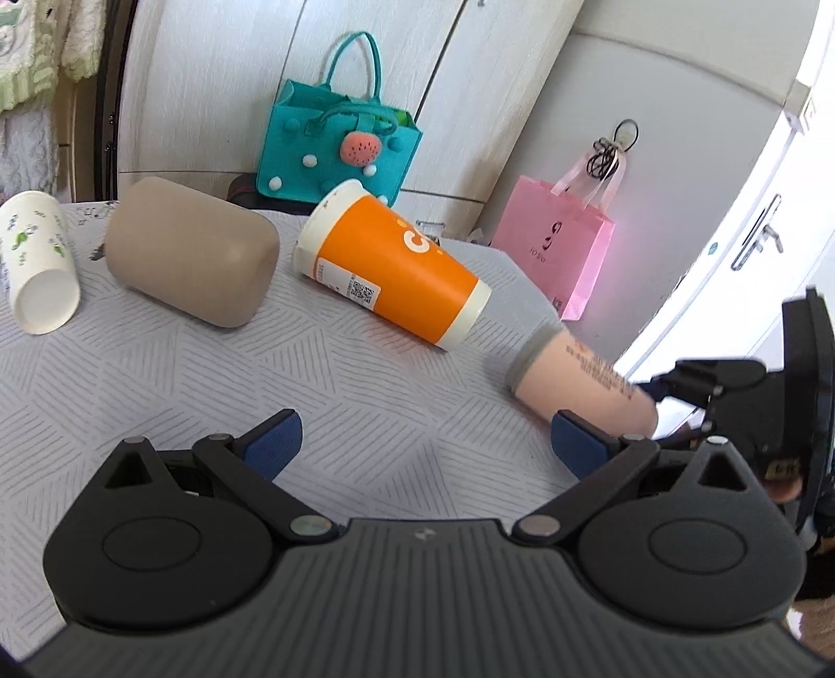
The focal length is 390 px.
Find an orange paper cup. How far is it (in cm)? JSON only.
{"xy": [355, 245], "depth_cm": 26.1}
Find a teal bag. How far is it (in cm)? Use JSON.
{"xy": [326, 137], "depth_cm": 63.2}
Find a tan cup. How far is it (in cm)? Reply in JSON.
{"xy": [198, 253], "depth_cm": 19.4}
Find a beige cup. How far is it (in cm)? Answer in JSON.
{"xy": [555, 373], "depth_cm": 25.1}
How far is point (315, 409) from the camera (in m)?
0.22
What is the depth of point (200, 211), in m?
0.20
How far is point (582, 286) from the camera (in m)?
0.82
